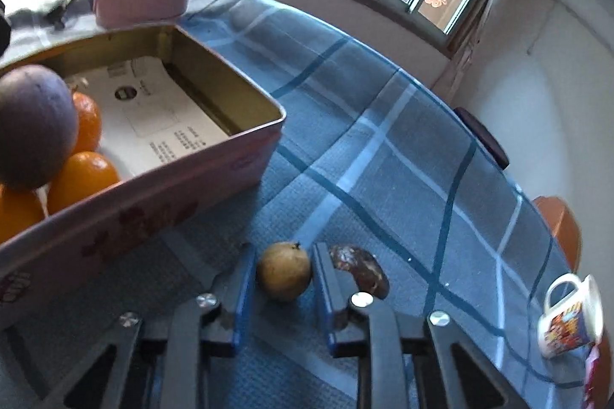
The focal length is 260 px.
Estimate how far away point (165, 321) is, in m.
0.071
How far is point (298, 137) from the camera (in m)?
0.211
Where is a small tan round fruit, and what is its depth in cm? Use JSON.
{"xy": [283, 269], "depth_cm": 10.7}
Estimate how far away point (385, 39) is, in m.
1.357
